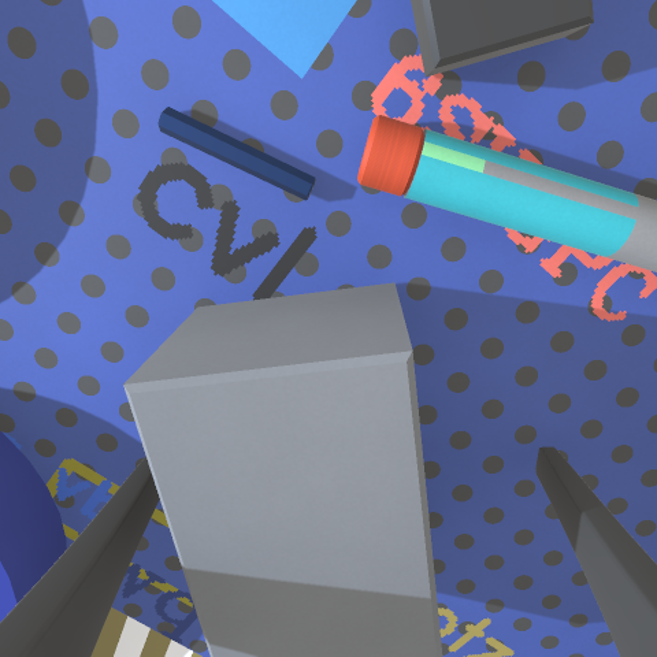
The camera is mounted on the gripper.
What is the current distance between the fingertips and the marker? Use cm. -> 8.3 cm
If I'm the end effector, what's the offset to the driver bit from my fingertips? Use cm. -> Left 2.7 cm, up 8.0 cm and forward 0.3 cm
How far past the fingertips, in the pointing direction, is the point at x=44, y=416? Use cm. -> 0.6 cm
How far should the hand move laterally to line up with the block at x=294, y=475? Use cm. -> Left 1.1 cm
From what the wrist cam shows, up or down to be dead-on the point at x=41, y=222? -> Up
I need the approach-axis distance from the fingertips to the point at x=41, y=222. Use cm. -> 0.8 cm
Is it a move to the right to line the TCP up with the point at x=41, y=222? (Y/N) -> N
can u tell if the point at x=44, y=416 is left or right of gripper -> Left
